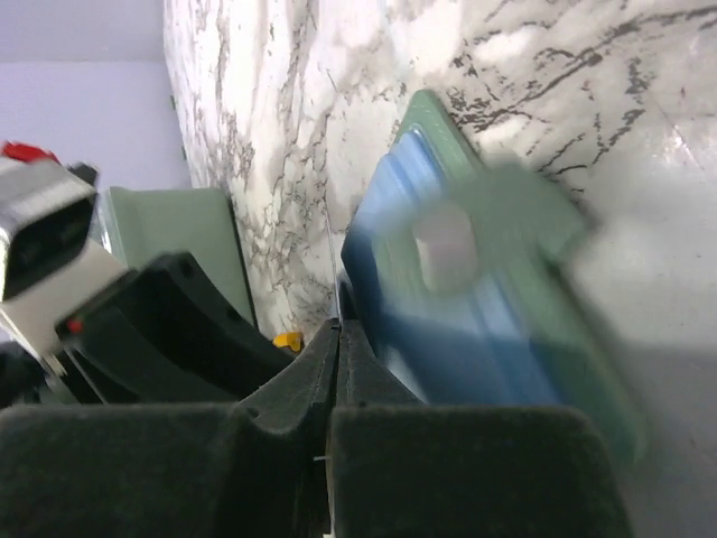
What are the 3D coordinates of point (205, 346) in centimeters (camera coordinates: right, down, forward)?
(-7.8, 3.7, 21.7)

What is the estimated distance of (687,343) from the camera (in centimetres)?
7.5

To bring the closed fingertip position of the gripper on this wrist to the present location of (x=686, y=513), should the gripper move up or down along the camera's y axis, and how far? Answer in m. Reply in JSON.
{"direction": "down", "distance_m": 0.026}

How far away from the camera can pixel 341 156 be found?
7.44 inches

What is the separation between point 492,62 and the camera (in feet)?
0.332

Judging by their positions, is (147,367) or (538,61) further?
(147,367)

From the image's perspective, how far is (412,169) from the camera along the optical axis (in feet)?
0.435

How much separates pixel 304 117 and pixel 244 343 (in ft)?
0.380

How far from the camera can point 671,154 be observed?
0.071 m

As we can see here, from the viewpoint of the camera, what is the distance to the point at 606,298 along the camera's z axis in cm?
8.7

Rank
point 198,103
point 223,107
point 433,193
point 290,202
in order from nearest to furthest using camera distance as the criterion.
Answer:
point 433,193
point 290,202
point 223,107
point 198,103

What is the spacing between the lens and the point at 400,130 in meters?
0.139

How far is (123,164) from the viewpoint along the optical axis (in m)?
0.828

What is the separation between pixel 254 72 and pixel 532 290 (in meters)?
0.250

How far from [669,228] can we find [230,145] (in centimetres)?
39.6

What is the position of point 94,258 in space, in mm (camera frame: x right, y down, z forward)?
(-128, -7, 208)

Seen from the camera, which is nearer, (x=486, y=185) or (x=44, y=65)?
(x=486, y=185)

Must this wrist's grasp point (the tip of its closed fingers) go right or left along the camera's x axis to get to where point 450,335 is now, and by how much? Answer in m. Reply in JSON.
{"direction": "right", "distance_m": 0.032}

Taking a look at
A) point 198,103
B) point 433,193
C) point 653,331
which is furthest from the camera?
point 198,103

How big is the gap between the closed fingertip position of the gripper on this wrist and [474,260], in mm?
53

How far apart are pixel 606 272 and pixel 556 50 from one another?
4.5 cm

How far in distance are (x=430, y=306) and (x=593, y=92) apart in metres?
0.072

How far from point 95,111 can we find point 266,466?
0.958m

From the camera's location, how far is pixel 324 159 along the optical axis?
206mm

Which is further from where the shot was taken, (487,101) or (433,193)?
(433,193)

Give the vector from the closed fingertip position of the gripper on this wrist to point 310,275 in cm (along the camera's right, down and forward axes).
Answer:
(-2.5, -1.8, 11.6)

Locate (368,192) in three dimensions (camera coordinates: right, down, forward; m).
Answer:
(0.002, -0.028, 0.155)
